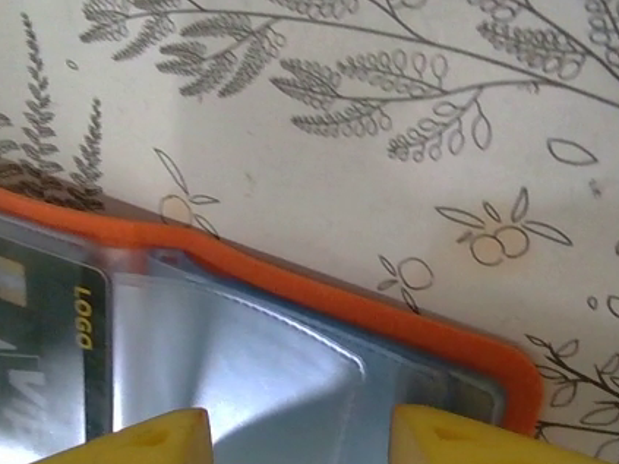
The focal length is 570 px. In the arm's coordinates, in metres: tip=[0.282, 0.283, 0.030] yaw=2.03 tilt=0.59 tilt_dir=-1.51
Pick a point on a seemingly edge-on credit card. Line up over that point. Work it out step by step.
Seemingly edge-on credit card: at (18, 296)
Where the gripper would land: (330, 405)
Offset right in the image ≈ -0.074 m
Offset up in the image ≈ 0.010 m
Image right, in the arm's axes = (cos(yaw), sin(yaw)) = (cos(2.03), sin(2.03)) = (-0.443, 0.896)
Image up, in the arm's axes = (-sin(yaw), cos(yaw)) = (-0.896, -0.443)
Move = offset right × image right + offset up × image up = -0.074 × (-0.443, 0.896) + 0.010 × (-0.896, -0.443) = (0.024, -0.071) m
Target = tip + move = (0.282, 0.283) + (0.024, -0.071) = (0.306, 0.212) m
Distance to move = √(0.024² + (-0.071)²) = 0.075 m
Lined up before moving (within 0.02 m)? 0.075 ≥ 0.02, so no
